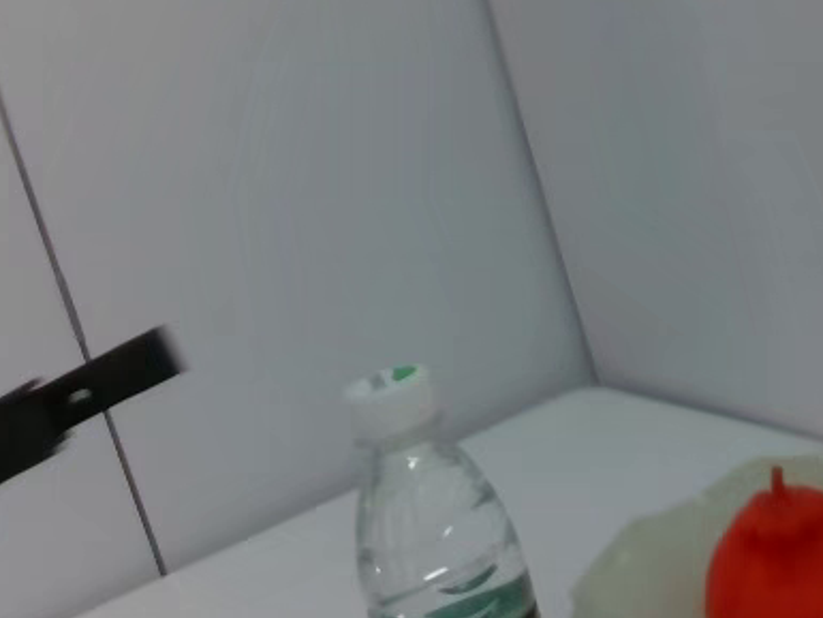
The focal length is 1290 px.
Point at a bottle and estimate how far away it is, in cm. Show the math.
Position in the image: (441, 550)
Edges: (357, 555), (505, 513)
Size in pixels = √((505 - 357)² + (555 - 513)²) = 154 px
Physical size ≈ 5.5 cm
Depth = focal length · physical size / size in pixels = 1290 · 5.5 / 154 = 46.1 cm
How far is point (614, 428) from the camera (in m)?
0.911
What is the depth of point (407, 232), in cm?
95.7
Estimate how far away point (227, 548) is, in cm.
89.7
